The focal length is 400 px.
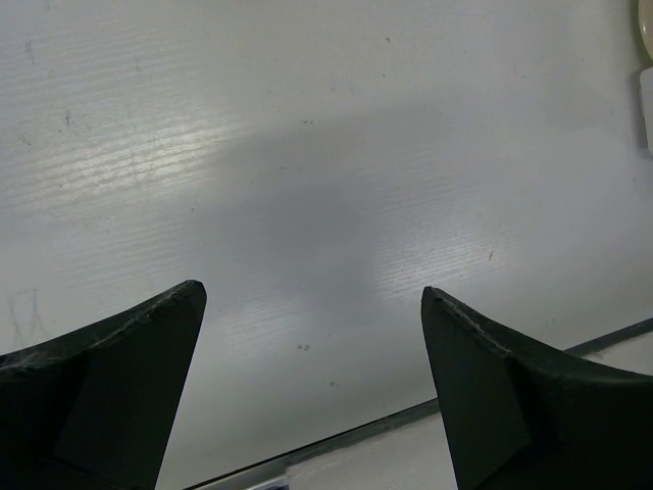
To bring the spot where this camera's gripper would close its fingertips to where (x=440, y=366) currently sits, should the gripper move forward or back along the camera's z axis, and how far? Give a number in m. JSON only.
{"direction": "back", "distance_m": 0.026}

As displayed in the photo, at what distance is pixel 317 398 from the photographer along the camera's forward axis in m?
0.31

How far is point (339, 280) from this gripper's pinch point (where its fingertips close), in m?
0.14

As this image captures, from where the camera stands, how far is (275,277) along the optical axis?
0.914 ft

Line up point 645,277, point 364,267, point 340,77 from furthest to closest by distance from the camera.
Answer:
point 645,277
point 364,267
point 340,77

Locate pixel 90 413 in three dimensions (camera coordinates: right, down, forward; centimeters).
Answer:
(-4.8, 3.3, 8.0)

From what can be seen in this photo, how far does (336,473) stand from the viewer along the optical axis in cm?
31.9

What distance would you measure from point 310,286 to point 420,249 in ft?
0.29

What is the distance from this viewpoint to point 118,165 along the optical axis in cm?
24.2

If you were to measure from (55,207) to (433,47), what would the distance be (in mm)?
263

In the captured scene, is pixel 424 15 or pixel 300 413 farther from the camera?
pixel 300 413

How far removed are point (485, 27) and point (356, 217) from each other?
16.0 centimetres

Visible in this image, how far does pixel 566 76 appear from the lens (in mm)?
298

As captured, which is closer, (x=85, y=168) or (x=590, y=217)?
(x=85, y=168)

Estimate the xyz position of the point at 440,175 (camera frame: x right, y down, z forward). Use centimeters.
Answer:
(8.3, -5.4, 29.1)

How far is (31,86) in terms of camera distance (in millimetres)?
223

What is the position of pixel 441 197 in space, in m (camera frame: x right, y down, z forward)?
(0.085, -0.038, 0.295)

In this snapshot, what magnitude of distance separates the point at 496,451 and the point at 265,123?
22.5 cm

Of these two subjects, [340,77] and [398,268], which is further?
[398,268]

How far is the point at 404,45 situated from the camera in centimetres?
26.6

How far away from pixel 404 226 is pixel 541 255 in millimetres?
126

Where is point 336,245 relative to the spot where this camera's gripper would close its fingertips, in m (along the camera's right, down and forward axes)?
(0.013, -0.019, 0.135)

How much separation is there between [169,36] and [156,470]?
228 mm

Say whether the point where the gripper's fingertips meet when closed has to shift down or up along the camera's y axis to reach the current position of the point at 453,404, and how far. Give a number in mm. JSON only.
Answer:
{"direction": "down", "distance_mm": 27}

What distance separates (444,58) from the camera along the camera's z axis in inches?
10.79

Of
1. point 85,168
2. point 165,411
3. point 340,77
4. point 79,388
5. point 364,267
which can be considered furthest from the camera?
point 364,267

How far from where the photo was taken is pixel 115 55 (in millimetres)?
229
